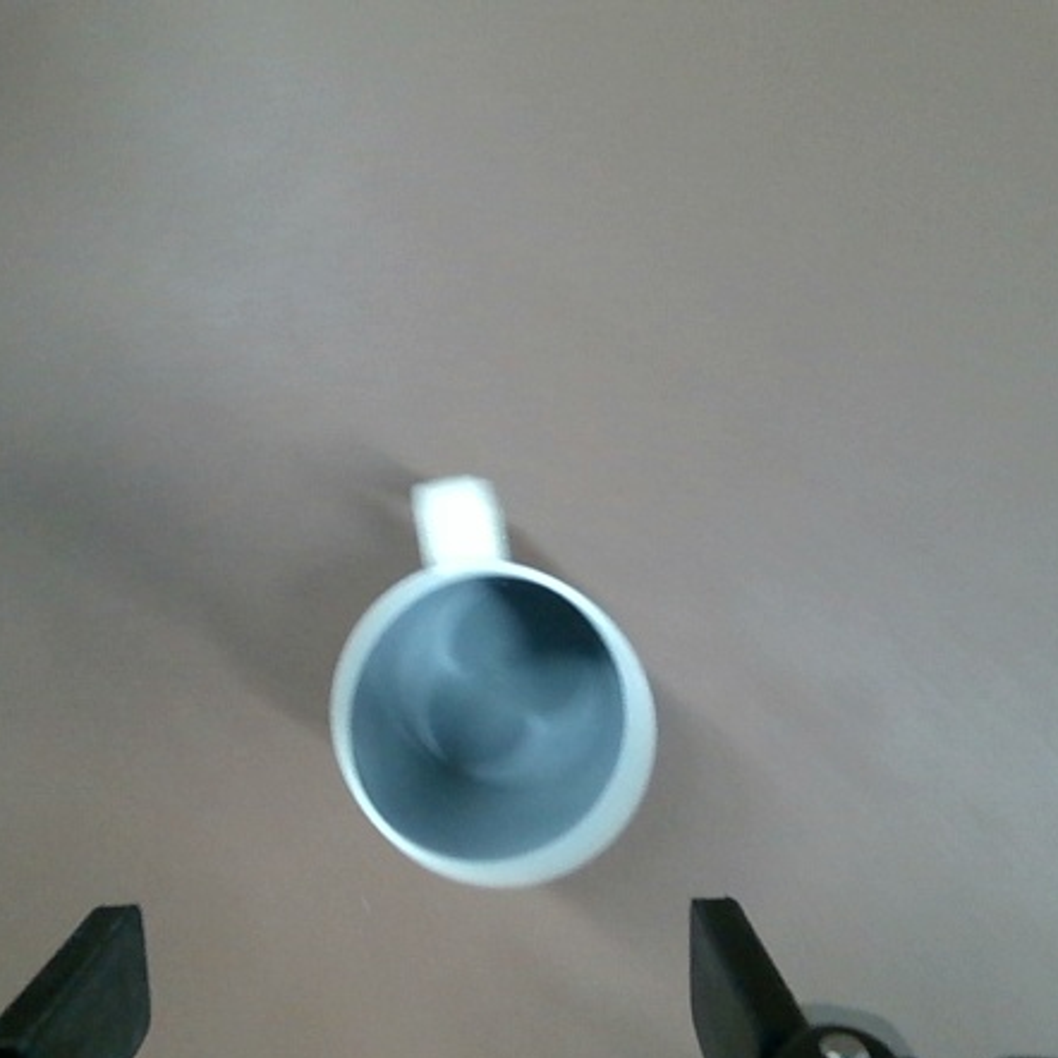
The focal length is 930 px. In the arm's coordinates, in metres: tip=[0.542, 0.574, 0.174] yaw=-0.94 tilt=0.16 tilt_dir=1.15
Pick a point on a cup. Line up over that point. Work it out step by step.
Cup: pixel (494, 719)
Spot straight below the gripper: (487, 757)
Offset right in the image ≈ 0.004 m
Offset up in the image ≈ 0.013 m
Image right, in the arm's axes = (cos(yaw), sin(yaw)) = (cos(-0.94), sin(-0.94)) = (0.590, -0.808)
Image up, in the arm's axes = (-sin(yaw), cos(yaw)) = (0.808, 0.590)
Move = offset right · image right + offset up · image up = 0.004 · (0.590, -0.808) + 0.013 · (0.808, 0.590) = (0.013, 0.004) m
Goal = tip + move = (0.542, 0.574) + (0.013, 0.004) = (0.555, 0.578) m
Length of the move = √(0.013² + 0.004²) = 0.014 m
Already lined up (within 0.02 m)? 0.014 < 0.02, so yes
